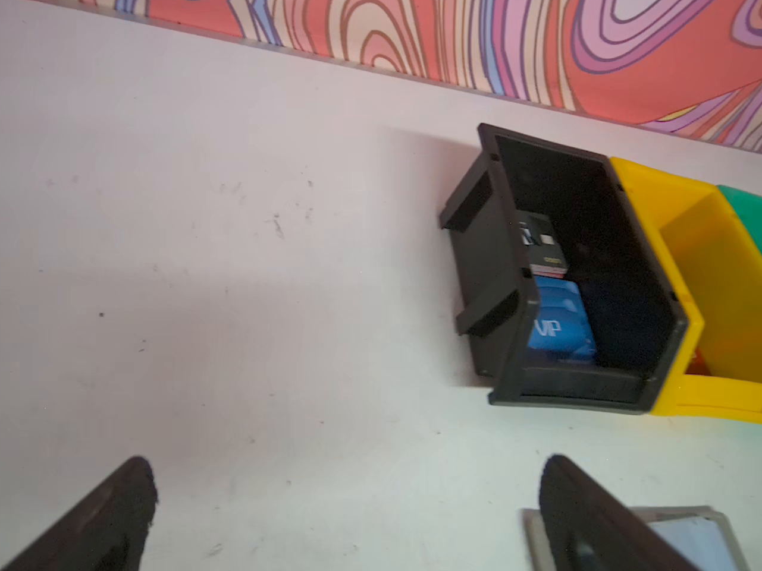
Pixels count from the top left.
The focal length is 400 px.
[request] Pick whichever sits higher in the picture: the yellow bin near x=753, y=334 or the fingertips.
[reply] the yellow bin near x=753, y=334
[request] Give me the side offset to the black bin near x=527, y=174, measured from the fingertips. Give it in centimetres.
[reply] 15.3 cm to the right
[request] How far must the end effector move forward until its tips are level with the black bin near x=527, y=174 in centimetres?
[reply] 25.9 cm
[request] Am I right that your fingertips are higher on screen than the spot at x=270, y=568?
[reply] yes
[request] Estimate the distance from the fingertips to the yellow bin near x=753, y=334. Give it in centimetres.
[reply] 38.0 cm
